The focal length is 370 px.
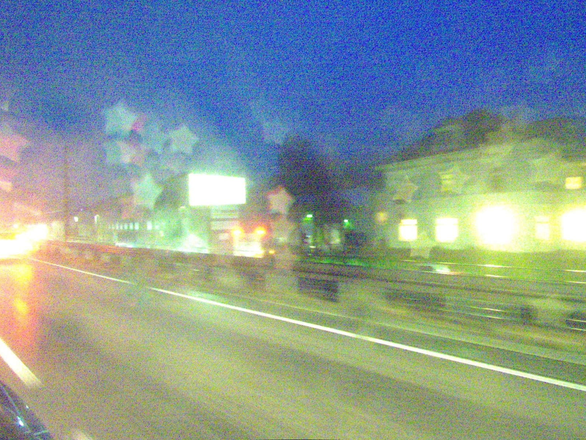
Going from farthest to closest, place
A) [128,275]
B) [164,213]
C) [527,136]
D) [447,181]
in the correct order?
[164,213] > [447,181] > [527,136] > [128,275]

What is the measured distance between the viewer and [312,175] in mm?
47945

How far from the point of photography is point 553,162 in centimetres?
3048

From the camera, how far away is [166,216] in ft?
225

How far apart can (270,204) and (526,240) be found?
31159mm

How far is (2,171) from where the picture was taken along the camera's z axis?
136 inches

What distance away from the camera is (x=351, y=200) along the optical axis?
5710cm

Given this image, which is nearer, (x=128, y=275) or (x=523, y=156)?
(x=128, y=275)

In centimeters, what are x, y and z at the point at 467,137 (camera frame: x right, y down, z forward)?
(1551, -713, 3213)

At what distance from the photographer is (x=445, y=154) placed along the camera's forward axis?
31.8 metres

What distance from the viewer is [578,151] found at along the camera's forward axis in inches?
1314

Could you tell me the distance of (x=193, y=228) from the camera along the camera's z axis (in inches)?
2298

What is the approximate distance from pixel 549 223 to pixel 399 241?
12.7 m

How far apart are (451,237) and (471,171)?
5.83 metres

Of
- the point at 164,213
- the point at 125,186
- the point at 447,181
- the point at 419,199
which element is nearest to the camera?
the point at 447,181

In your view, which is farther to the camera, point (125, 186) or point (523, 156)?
point (125, 186)

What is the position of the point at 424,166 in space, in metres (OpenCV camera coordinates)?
(12.49, -4.96, 34.39)

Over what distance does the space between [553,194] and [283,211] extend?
31.0 m

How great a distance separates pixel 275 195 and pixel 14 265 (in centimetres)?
3440

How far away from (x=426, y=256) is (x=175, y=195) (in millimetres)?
47610

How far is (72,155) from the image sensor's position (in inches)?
1456

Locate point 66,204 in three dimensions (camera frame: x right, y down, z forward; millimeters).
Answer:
(-22314, -1476, 36504)

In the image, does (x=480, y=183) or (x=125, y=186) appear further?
(x=125, y=186)
